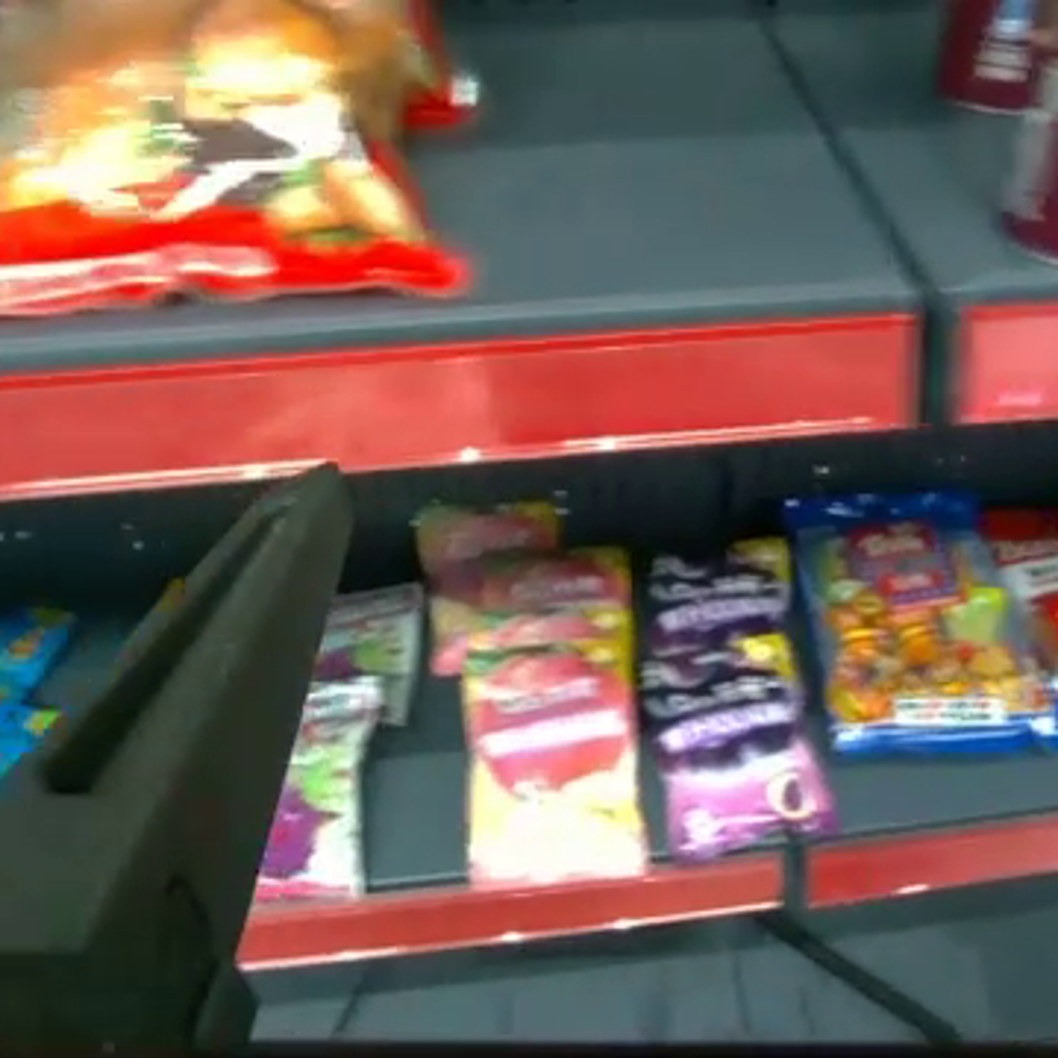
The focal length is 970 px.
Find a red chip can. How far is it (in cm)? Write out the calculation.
Position in the image: (985, 63)
Endpoints: (941, 55), (1033, 55)
Span in pixels = 1033 - 941 = 92 px
True span ≈ 4.1 cm
Distance = focal length · true span / span in pixels = 970 · 4.1 / 92 = 43.2 cm
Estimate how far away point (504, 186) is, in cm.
39.3
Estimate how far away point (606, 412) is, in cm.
33.0
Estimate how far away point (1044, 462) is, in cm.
83.0
